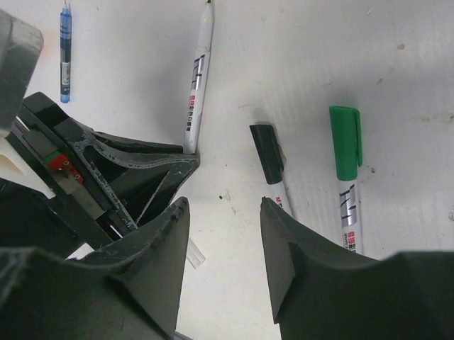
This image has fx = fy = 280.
> Does aligning the hand with the white pen located at (x=264, y=134) involve moving right?
Yes
> Current distance from fingertips to the light green cap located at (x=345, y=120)? (Unit: meters)
0.077 m away.
> Give the along-axis distance from the fingertip plane to the white pen located at (x=264, y=134). (Unit: meters)
0.051 m from the fingertips.
